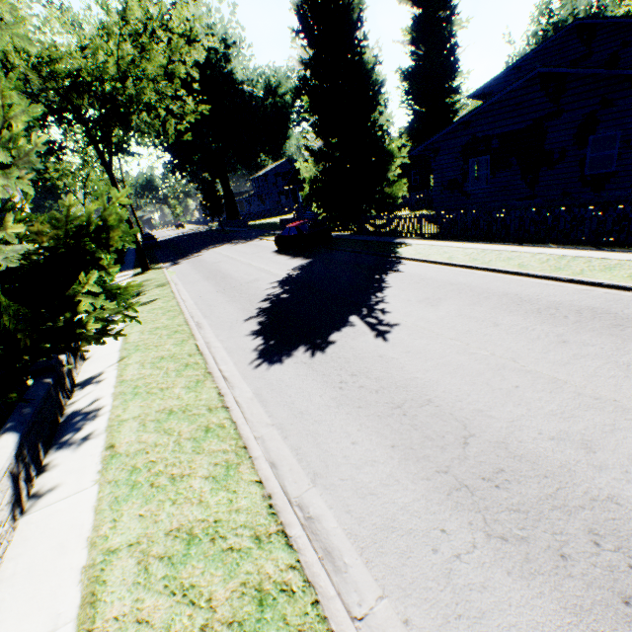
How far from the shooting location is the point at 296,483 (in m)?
3.96

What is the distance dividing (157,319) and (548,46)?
28855 mm

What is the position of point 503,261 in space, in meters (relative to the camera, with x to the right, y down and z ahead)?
(6.25, -1.83, 10.55)

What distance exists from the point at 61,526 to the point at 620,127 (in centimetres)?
2123

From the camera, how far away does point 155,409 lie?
5.83 meters

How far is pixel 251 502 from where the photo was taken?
368 centimetres

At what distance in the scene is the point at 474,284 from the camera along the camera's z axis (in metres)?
9.28

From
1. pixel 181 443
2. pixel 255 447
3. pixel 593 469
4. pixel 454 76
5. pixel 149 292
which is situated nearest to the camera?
pixel 593 469

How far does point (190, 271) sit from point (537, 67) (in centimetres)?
2032

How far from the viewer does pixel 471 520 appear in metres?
3.18

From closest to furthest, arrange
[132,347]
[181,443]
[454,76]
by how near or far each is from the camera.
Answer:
1. [181,443]
2. [132,347]
3. [454,76]

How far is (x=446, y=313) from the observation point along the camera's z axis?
305 inches

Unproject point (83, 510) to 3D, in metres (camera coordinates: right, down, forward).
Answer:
(-2.94, 2.45, 4.00)

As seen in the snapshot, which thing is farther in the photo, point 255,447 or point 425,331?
point 425,331

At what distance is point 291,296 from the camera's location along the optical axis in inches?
441

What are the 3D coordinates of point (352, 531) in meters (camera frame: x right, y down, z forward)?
(0.38, 2.25, 3.29)

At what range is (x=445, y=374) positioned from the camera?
5.48m

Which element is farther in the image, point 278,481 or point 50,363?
point 50,363

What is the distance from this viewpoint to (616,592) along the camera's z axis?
8.20ft

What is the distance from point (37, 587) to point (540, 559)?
4.86m

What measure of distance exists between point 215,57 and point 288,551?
173ft

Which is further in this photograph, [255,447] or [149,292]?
[149,292]

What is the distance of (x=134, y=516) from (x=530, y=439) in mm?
4917
